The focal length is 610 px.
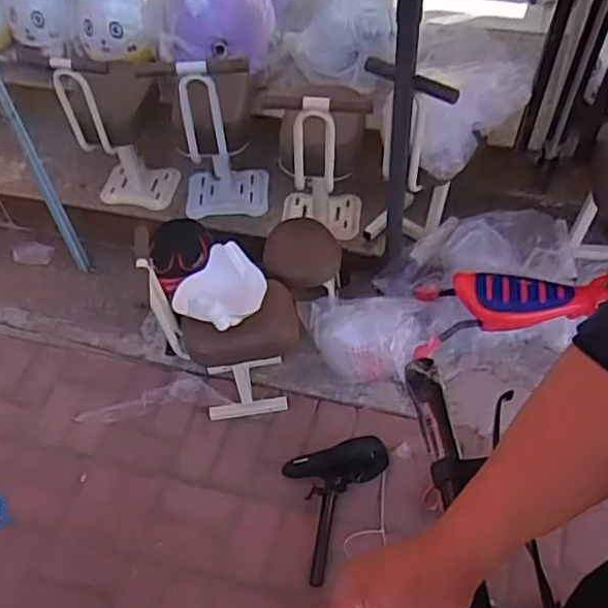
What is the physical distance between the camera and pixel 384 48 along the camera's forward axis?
5.855 ft

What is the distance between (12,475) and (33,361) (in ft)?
1.136

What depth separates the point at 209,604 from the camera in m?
1.200

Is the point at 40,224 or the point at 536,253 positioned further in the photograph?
the point at 40,224

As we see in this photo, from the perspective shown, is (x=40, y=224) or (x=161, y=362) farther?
(x=40, y=224)

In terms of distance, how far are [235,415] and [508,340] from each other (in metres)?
0.708

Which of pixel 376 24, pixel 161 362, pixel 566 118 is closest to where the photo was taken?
pixel 566 118

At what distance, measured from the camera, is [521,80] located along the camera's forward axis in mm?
1390

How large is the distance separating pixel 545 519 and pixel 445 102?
1039 millimetres

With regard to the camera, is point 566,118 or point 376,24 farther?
point 376,24

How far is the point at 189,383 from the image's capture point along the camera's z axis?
1546 millimetres

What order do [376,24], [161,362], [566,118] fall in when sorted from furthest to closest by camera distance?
[376,24] → [161,362] → [566,118]

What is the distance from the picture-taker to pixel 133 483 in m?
1.395

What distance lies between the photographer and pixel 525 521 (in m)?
0.400

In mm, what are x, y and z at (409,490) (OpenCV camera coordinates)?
(238, 433, 1342)

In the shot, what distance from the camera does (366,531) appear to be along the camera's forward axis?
4.264ft

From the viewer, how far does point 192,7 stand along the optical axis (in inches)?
65.46

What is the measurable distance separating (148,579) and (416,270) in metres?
0.986

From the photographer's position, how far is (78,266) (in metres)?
1.923

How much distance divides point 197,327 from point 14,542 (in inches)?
25.81

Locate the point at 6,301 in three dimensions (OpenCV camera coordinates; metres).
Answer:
(-0.869, 0.012, 1.795)

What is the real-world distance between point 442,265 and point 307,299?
14.50 inches

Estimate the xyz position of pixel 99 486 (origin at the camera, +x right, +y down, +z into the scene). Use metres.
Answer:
(-0.491, 0.444, 1.393)
